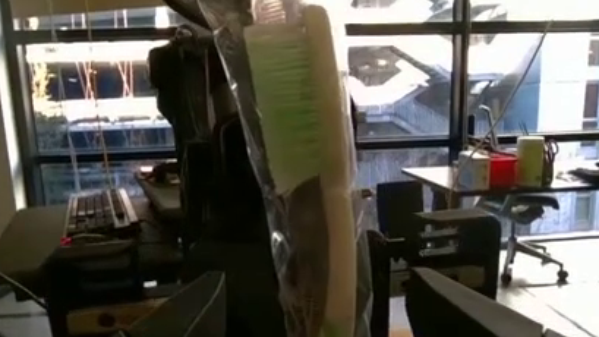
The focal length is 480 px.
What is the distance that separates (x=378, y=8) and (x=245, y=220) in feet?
11.45

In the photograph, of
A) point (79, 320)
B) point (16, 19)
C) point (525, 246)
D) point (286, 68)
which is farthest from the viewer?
point (525, 246)

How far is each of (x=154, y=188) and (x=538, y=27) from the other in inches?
133.92

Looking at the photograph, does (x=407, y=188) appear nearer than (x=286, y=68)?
No

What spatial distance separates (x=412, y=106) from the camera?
3.56 metres

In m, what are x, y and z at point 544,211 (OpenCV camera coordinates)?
(1.623, 0.292, 3.204)

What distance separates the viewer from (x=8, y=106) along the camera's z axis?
9.950 ft

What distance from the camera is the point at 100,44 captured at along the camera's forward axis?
314.0 centimetres

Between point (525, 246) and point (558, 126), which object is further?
point (558, 126)

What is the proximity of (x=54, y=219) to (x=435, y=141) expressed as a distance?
2979 mm

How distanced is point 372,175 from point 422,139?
448mm

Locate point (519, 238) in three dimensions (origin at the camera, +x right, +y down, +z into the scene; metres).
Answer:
(1.656, 0.530, 3.620)

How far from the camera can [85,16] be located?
3.10m

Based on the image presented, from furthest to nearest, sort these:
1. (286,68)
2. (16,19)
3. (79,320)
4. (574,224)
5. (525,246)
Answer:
(574,224) > (525,246) > (16,19) > (79,320) > (286,68)

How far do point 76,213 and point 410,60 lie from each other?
291.0cm

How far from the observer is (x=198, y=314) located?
78 mm

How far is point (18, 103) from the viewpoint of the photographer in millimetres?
3099

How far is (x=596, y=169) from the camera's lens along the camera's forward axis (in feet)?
8.17

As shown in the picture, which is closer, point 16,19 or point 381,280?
point 381,280

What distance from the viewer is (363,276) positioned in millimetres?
105

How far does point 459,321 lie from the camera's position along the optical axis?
81 millimetres

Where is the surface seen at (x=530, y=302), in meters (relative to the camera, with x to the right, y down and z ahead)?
(1.377, 0.801, 2.825)

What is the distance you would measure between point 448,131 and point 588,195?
1196 millimetres
